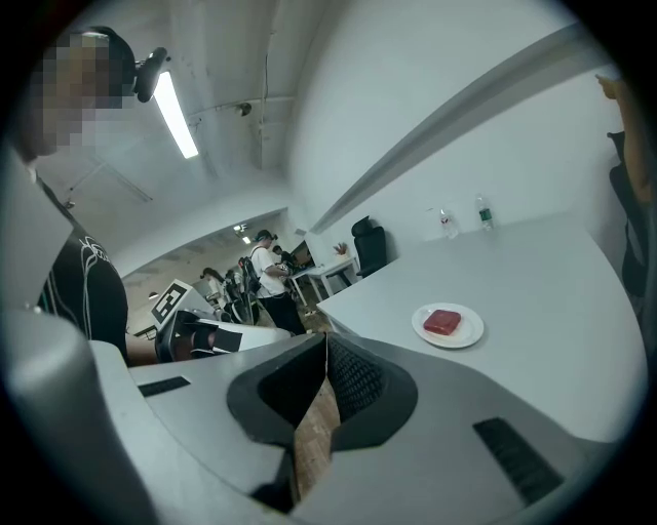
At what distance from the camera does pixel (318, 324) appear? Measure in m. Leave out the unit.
2.231

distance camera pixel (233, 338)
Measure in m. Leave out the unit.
0.137

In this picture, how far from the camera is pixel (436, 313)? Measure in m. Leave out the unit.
0.305

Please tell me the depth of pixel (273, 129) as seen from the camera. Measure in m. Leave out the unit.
1.969

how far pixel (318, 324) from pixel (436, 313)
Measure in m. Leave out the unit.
2.153

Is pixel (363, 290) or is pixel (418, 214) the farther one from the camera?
pixel (418, 214)

